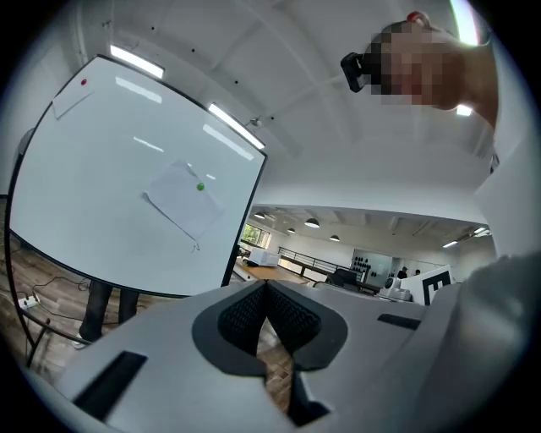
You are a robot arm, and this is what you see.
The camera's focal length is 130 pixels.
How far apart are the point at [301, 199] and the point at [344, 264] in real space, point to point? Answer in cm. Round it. 397 centimetres
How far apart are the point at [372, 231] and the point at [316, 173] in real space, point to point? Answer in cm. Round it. 402 centimetres
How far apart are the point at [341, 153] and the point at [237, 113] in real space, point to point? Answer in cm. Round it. 271 centimetres
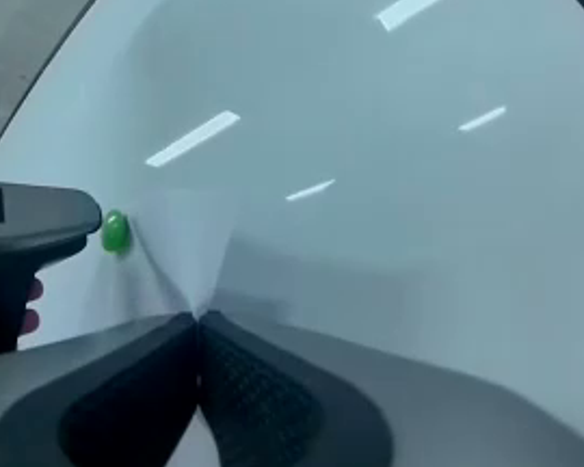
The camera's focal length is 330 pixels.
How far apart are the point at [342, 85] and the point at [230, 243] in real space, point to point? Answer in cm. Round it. 9 centimetres
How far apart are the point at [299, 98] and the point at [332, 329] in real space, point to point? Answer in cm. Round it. 10 centimetres
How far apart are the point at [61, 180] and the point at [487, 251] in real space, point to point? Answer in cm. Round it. 34 centimetres
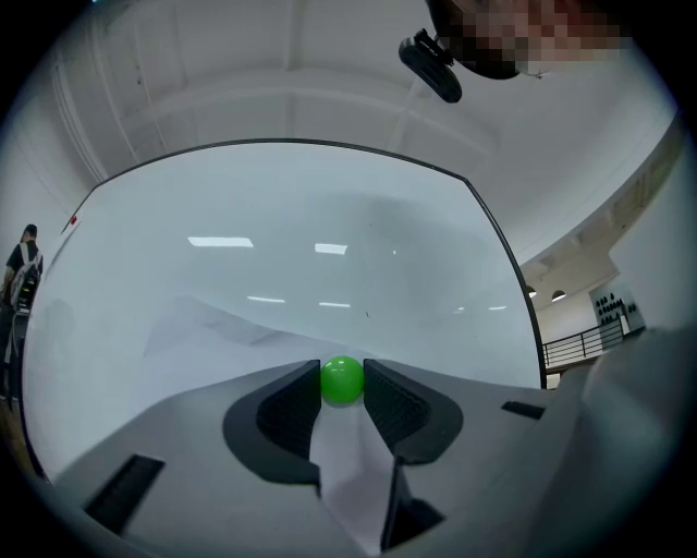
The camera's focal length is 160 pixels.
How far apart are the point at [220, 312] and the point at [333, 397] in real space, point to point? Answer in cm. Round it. 10 centimetres
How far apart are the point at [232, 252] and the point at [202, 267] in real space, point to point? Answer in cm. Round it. 3 centimetres
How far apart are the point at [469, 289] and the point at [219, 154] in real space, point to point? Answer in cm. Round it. 42 centimetres
